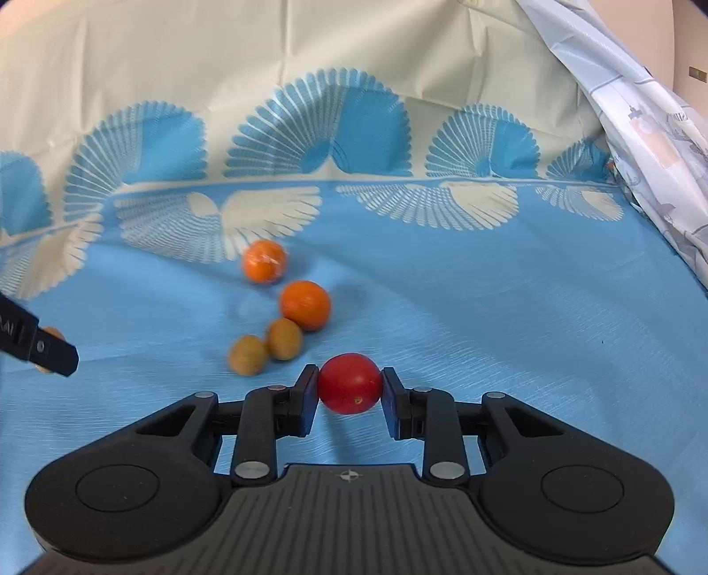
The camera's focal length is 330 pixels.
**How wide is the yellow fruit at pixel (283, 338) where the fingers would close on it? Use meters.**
0.023 m

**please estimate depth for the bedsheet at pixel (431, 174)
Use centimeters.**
46.9 cm

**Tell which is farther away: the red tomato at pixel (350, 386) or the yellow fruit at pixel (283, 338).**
The yellow fruit

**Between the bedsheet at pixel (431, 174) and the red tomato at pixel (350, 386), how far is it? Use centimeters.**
42.9 cm

